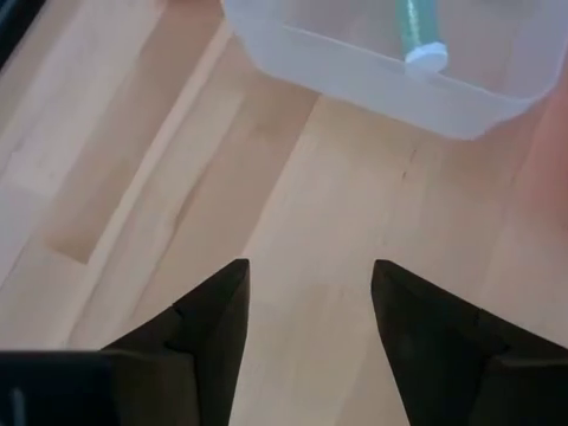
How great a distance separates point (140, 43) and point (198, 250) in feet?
0.553

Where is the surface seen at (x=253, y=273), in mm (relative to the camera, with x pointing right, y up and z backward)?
(-19, -38, -241)

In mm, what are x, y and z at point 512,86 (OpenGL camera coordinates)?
(152, 84, -257)

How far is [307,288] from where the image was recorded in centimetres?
23.7

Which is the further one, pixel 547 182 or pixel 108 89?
pixel 108 89

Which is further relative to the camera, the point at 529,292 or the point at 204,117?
the point at 204,117

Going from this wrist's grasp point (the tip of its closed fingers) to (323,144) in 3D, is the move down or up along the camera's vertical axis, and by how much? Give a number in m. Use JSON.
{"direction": "up", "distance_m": 0.066}

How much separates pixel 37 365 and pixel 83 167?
0.264 meters

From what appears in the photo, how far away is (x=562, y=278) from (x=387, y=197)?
0.113 m

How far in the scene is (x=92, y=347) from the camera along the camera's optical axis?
23.4 cm

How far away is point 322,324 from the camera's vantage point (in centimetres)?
23.1

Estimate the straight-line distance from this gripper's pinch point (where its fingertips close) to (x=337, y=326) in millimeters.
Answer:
132

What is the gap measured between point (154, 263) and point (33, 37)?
21.3 cm

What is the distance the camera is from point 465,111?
21.6cm

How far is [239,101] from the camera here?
0.272 m

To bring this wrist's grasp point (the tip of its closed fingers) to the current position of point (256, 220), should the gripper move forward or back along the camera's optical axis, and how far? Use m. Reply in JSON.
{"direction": "forward", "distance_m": 0.140}

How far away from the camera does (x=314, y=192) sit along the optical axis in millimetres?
252

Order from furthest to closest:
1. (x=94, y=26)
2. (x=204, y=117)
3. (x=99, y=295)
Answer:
1. (x=94, y=26)
2. (x=204, y=117)
3. (x=99, y=295)

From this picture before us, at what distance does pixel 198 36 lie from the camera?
288 mm

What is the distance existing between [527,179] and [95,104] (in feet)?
0.989

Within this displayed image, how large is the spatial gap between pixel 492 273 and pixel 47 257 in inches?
11.22

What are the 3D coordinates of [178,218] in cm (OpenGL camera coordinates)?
(-7.0, -0.3, -25.2)

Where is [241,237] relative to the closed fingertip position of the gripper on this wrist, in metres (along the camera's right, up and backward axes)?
(-0.035, 0.005, -0.137)

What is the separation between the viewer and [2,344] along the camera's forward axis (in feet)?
0.778

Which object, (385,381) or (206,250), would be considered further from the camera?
(206,250)

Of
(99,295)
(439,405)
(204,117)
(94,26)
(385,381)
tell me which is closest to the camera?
(439,405)

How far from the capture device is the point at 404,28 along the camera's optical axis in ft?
0.856
